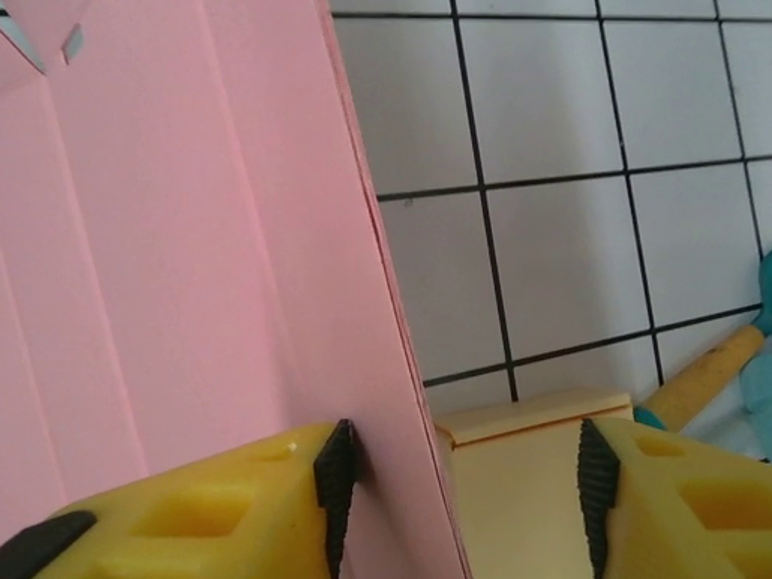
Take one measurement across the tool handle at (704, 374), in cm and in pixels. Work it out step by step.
Physical size ≈ 2.2 cm
Edge pixels: (693, 363), (720, 390)
Size in pixels = √((720 − 693)² + (390 − 363)²) = 38 px
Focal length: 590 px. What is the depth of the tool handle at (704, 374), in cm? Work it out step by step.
Depth = focal length × physical size / size in pixels = 590 × 2.2 / 38 = 34.2 cm
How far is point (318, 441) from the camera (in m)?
0.081
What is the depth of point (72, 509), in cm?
6.5
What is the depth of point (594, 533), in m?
0.085
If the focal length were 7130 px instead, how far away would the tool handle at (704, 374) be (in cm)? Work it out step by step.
Depth = focal length × physical size / size in pixels = 7130 × 2.2 / 38 = 412.8 cm
